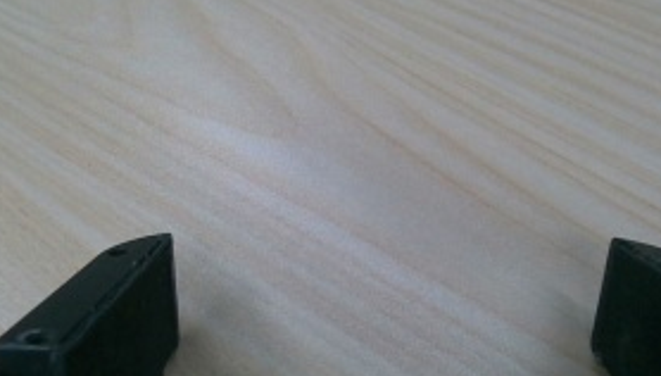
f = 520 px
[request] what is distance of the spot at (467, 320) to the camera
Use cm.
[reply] 10
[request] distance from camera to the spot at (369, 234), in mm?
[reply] 113
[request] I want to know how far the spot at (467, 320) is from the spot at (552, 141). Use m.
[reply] 0.05
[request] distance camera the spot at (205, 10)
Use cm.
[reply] 15
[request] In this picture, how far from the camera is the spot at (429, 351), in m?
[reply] 0.10
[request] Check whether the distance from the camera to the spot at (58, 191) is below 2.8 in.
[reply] No
